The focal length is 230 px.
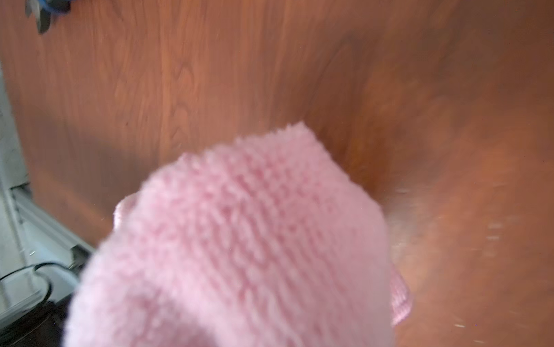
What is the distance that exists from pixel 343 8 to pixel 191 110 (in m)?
0.145

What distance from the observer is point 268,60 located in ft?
0.556

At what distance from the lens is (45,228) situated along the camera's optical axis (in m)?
0.446

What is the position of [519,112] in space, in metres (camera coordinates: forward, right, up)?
(0.120, 0.128, 0.030)

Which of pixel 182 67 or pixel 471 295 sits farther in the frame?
pixel 182 67

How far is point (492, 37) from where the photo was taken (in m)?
0.117

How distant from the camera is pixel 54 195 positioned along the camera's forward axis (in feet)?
1.258

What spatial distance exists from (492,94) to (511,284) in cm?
11.3

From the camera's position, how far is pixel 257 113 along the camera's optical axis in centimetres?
18.5

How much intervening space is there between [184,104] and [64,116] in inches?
8.56

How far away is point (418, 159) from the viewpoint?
14.6 centimetres

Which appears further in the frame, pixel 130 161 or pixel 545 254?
pixel 130 161

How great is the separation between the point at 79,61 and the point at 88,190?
0.165m

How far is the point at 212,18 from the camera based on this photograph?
179 millimetres

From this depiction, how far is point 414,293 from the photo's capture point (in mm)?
172

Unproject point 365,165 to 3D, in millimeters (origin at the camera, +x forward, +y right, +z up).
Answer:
(161, 62, 5)

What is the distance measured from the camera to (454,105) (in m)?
0.131

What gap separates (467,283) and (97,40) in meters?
0.383

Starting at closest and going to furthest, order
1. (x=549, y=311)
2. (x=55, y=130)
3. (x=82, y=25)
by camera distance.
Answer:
1. (x=549, y=311)
2. (x=82, y=25)
3. (x=55, y=130)

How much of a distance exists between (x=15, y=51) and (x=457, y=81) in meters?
0.500

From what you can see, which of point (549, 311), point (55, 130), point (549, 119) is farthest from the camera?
point (55, 130)

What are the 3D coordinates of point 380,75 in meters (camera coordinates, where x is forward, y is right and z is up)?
(0.142, 0.064, 0.057)
